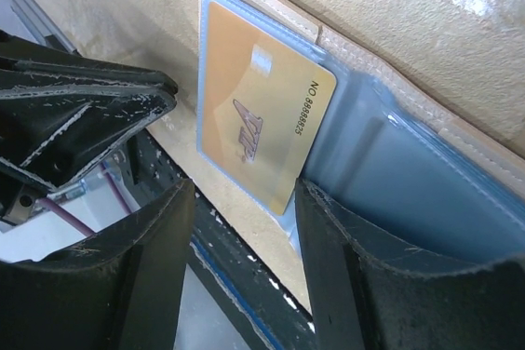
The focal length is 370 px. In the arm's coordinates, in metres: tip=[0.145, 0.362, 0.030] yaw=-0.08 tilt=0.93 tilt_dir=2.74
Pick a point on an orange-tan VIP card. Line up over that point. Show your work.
Orange-tan VIP card: pixel (264, 93)
Going straight down, the gripper lands at: (269, 173)
Gap right in the picture: about -0.002 m
Gap up in the picture: about 0.038 m
Picture right, in the arm's axes = (cos(yaw), sin(yaw)) = (cos(-0.08), sin(-0.08)) = (0.997, -0.080)
Picture up, in the arm's axes = (-sin(yaw), cos(yaw)) = (0.080, 0.997)
Move = gap right * picture right + gap up * picture up = -0.002 * (0.997, -0.080) + 0.038 * (0.080, 0.997) = (0.001, 0.038) m
Goal = tip + move = (0.145, 0.362) + (0.001, 0.038) = (0.146, 0.400) m
Distance to move = sqrt(0.001^2 + 0.038^2) = 0.038 m
Already lined up (within 0.02 m)? 0.038 >= 0.02, so no
